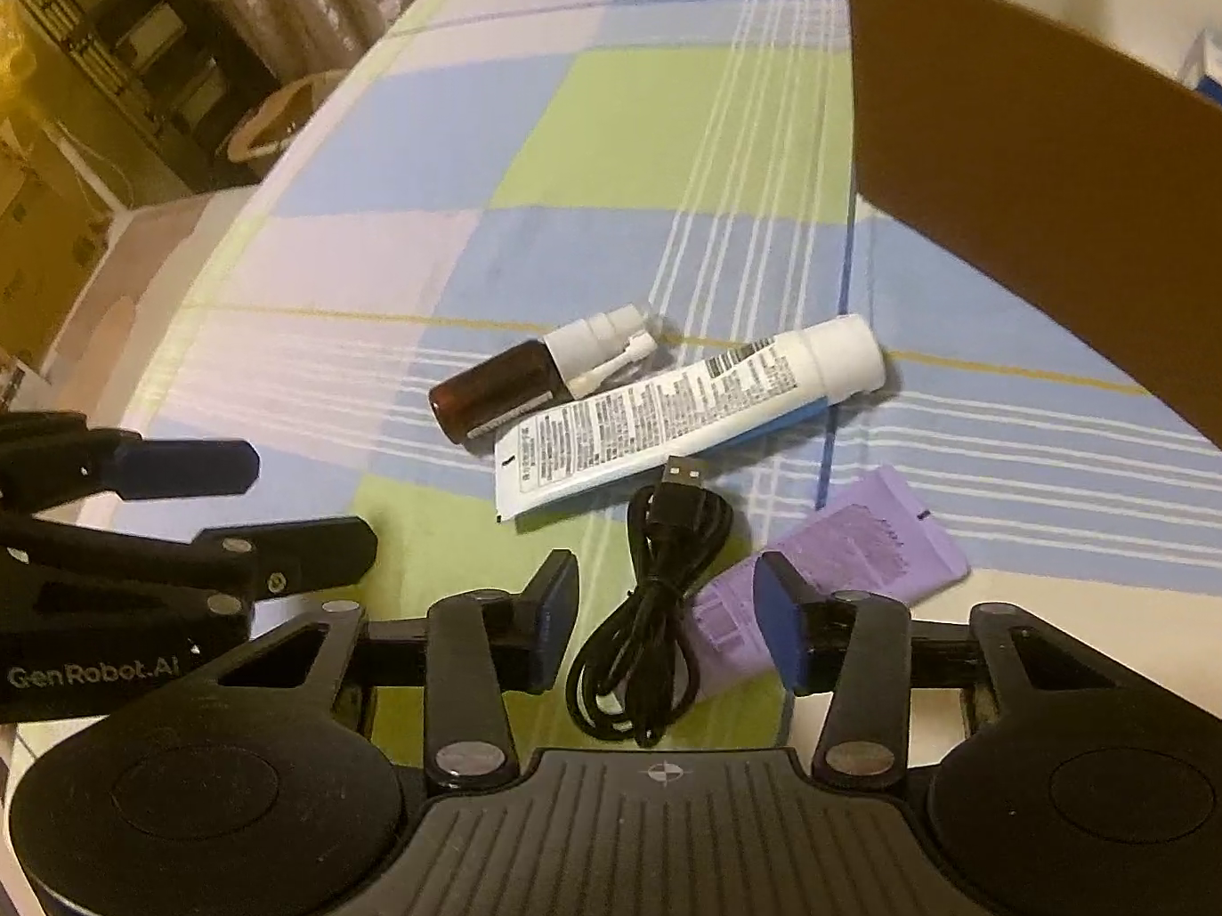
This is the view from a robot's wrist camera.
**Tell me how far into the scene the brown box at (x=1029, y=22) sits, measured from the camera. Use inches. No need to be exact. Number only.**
6

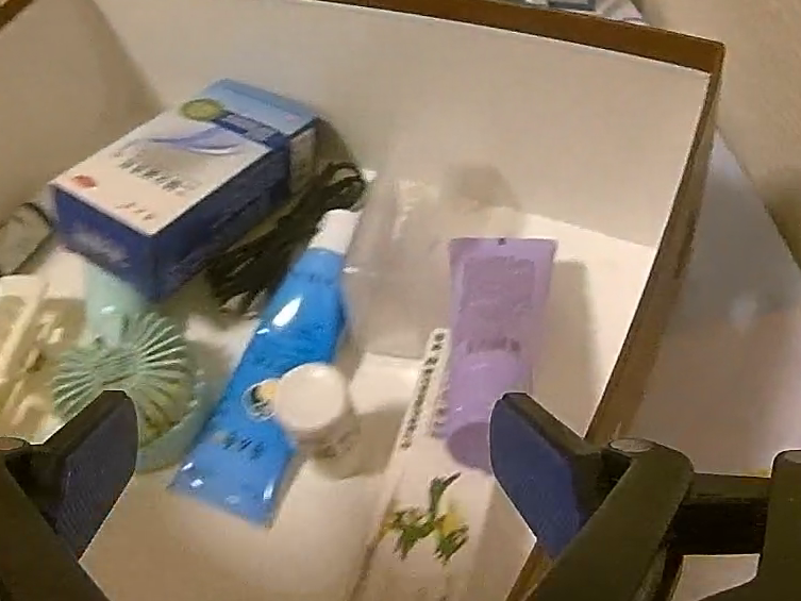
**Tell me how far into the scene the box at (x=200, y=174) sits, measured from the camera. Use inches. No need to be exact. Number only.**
14

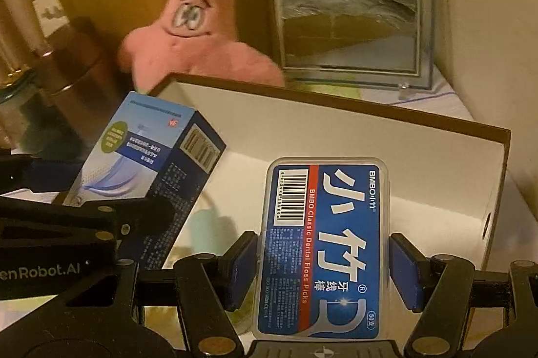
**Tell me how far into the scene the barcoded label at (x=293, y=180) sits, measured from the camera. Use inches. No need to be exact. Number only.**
6

